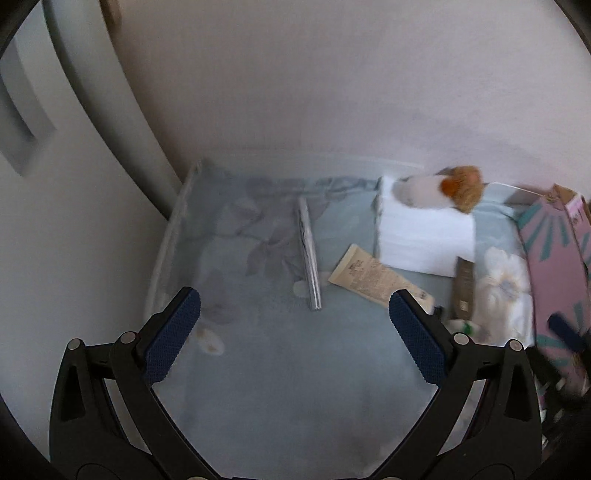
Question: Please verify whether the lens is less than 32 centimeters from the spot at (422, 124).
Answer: yes

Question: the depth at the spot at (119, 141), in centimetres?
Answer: About 15.5 centimeters from the camera.

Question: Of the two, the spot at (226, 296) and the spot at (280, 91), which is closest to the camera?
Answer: The spot at (280, 91) is closer.

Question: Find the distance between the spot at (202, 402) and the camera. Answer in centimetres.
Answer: It's roughly 15.8 centimeters from the lens.

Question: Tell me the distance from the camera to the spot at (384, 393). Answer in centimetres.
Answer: I'd say 16.0 centimeters.

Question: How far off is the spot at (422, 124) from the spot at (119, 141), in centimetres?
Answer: roughly 27.8 centimeters

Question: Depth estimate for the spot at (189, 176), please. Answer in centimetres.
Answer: It's 23.7 centimeters away.

